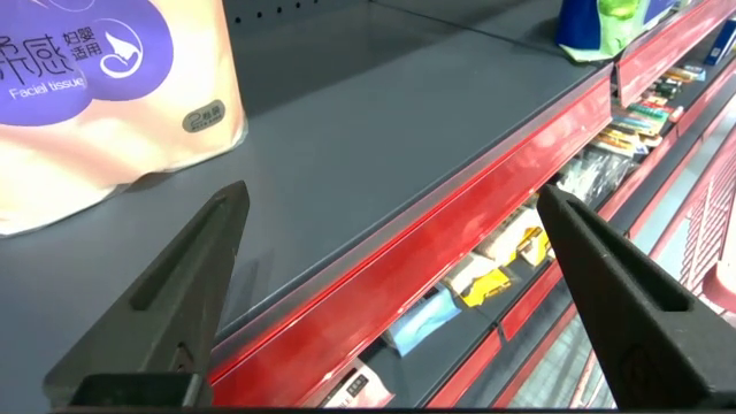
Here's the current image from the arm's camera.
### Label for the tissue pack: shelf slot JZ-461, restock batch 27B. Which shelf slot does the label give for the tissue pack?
The label gives shelf slot JZ-461.

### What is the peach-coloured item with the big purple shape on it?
It is a pack of facial tissue.

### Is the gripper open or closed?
It is open.

### At what distance from the camera does the grey shelf @ (380, 127) appear? [cm] Just the number.
23.8

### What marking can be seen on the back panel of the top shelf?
There is a row of small dark holes in the back panel.

